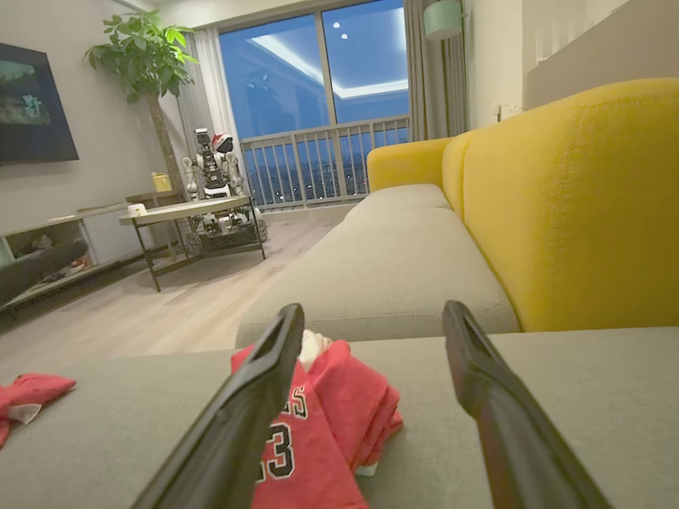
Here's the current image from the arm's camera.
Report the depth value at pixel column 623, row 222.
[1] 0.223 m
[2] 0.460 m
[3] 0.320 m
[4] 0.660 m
[2]
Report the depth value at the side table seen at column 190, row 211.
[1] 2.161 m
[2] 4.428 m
[1]
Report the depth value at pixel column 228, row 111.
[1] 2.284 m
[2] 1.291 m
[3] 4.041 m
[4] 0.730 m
[3]
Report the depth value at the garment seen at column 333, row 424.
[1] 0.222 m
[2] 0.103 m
[1]
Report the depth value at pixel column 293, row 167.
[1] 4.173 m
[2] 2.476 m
[1]
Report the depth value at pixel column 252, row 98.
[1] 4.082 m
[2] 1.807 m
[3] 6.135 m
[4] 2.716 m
[1]
